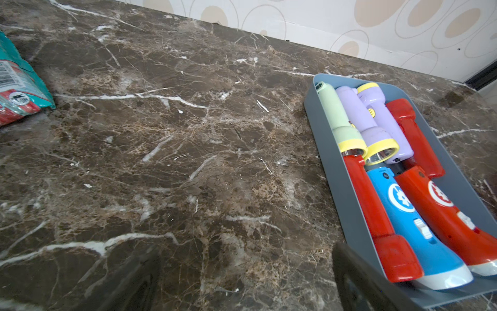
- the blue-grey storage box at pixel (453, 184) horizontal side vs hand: Right.
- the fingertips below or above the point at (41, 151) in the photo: Below.
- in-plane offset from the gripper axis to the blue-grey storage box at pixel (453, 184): Right 284mm / down 53mm.
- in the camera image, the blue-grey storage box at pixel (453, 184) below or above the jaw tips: Above.
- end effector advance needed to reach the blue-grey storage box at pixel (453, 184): 134mm.
